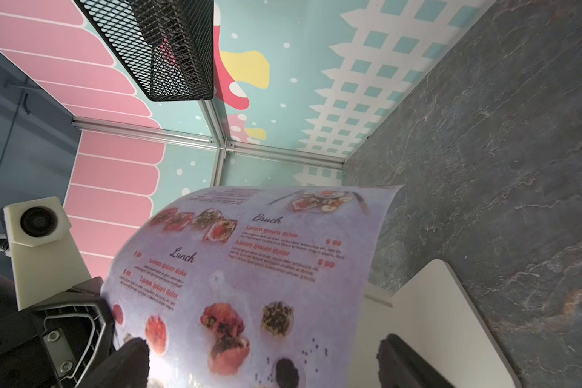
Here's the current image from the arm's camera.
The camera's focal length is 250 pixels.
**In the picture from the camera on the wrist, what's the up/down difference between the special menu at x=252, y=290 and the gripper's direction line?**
Shift 1.7 cm up to line up.

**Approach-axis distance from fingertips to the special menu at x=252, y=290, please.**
1.5 cm more.

